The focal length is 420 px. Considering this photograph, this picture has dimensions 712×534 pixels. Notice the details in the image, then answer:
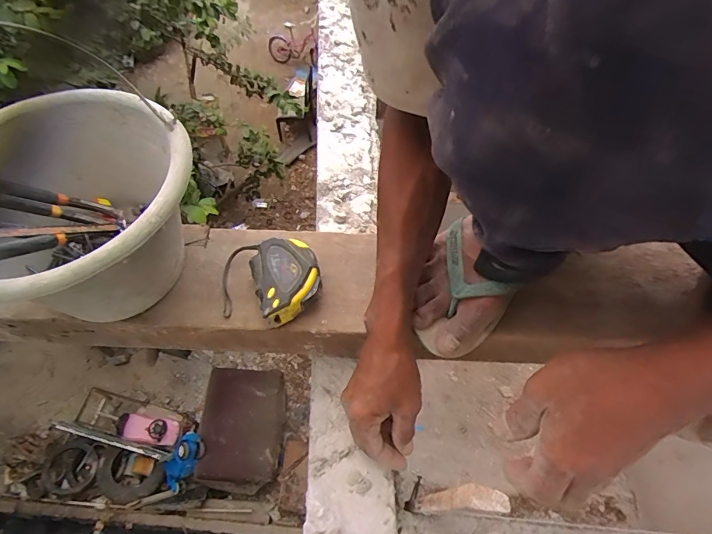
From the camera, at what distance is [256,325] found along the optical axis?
47.9 centimetres

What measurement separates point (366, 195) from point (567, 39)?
58.1 centimetres

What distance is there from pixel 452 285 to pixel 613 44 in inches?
14.83

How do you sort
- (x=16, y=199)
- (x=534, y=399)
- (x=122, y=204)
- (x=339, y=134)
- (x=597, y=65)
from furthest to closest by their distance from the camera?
(x=339, y=134) > (x=122, y=204) > (x=16, y=199) > (x=534, y=399) > (x=597, y=65)

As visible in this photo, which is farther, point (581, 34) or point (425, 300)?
point (425, 300)

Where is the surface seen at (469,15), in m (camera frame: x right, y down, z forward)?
(0.034, -0.075, 0.131)

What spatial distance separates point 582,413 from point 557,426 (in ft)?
0.06

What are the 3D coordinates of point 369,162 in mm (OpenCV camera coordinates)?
(23, -179, 731)

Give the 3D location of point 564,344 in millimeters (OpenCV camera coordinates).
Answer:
(229, 86, 491)

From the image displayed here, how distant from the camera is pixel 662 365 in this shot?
26.2cm

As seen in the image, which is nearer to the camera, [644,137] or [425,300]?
[644,137]

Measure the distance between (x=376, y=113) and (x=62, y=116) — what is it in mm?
556

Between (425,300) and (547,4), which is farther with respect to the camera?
(425,300)

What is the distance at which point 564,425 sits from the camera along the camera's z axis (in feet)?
0.96

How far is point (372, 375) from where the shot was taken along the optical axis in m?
0.43

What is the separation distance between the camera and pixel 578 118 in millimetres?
114

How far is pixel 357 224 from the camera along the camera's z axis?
0.66 metres

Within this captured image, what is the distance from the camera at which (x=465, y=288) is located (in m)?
0.47

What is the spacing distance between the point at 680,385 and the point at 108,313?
491mm

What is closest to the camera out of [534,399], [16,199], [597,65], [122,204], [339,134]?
[597,65]

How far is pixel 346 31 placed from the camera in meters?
0.89

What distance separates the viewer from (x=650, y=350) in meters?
0.27

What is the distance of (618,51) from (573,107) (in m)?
0.01
